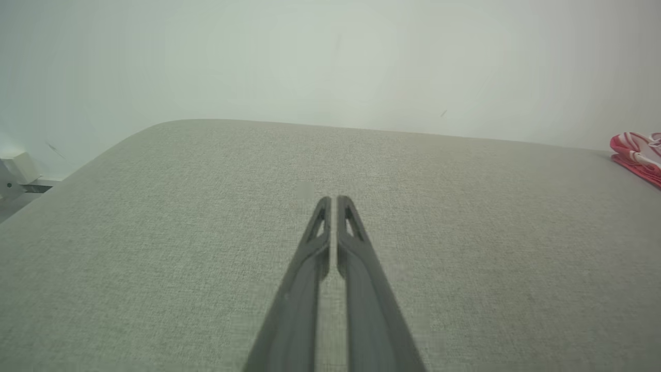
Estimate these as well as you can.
(1) What's the depth of the point at (129, 226) in this frame, in cm?
Solution: 22.3 centimetres
(2) Compare the point at (190, 153) with the point at (199, 256): which one is closer to the camera?
Solution: the point at (199, 256)
(3) Checking: how far is the point at (199, 256) from the point at (129, 226), in cm?
Solution: 8.3 centimetres
(4) Is the point at (113, 104) nearer the camera than the point at (246, 199), or is it the reverse?
Solution: the point at (246, 199)
(5) Of the point at (593, 316) and the point at (585, 243), which lies nearer to the camera?
Solution: the point at (593, 316)
